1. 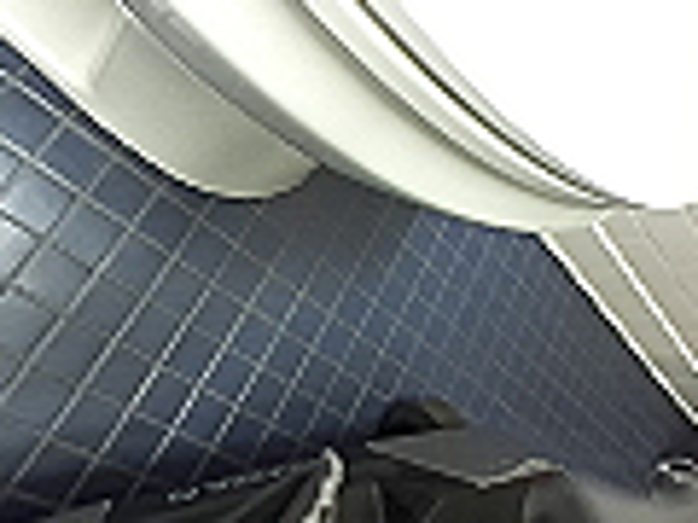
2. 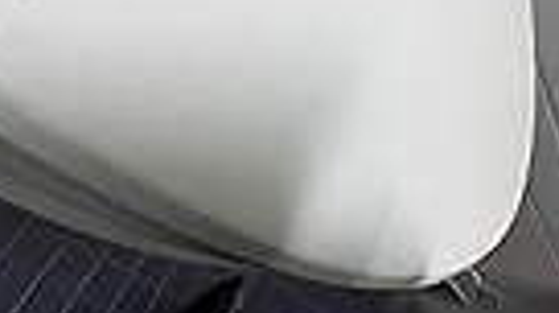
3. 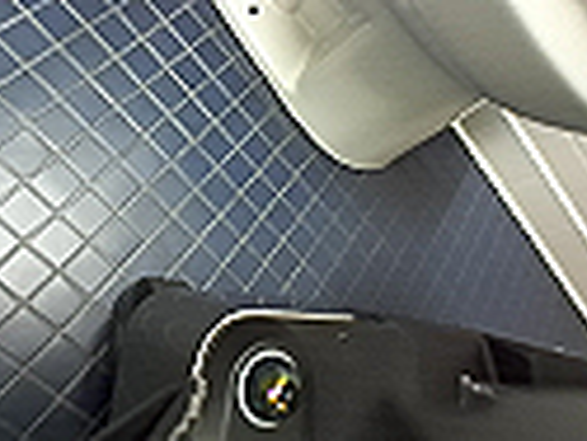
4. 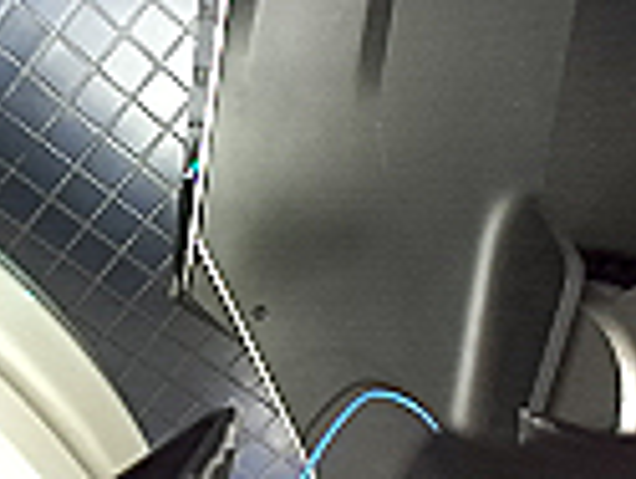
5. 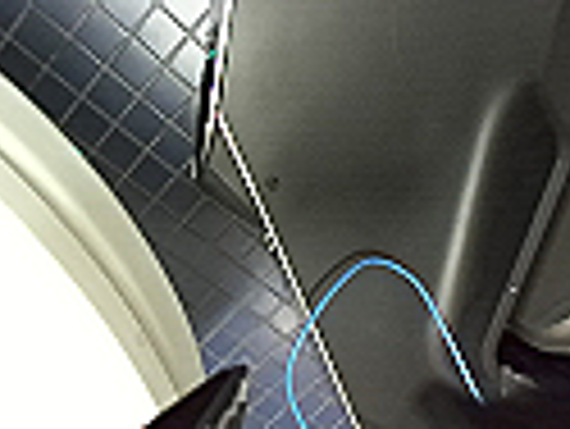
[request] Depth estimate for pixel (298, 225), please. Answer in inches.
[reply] 11.6 inches
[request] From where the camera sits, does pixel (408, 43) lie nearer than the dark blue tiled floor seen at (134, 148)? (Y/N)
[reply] Y
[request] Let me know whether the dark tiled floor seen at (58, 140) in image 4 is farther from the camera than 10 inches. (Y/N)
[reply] Y
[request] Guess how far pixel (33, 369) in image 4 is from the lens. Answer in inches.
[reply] 6.5 inches
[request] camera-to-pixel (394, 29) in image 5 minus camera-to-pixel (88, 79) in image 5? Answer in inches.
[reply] -11.1 inches
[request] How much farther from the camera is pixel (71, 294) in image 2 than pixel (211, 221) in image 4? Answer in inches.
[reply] 8.8 inches
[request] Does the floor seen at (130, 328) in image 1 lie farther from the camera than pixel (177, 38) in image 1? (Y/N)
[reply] Y
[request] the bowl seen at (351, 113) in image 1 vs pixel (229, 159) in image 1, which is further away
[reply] pixel (229, 159) in image 1
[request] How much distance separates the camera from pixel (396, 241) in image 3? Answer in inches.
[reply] 33.7 inches
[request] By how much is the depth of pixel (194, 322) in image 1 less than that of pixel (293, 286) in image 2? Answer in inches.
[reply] 6.2 inches
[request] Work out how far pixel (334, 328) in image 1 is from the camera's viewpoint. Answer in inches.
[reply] 28.7 inches
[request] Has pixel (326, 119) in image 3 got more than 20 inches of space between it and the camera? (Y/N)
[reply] Y
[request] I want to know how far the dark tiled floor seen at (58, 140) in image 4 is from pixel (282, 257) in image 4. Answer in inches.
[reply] 15.9 inches
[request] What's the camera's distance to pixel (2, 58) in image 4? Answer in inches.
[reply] 20.0 inches
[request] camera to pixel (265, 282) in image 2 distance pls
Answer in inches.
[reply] 28.5 inches
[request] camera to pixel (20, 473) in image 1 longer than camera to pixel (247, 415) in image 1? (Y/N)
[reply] N
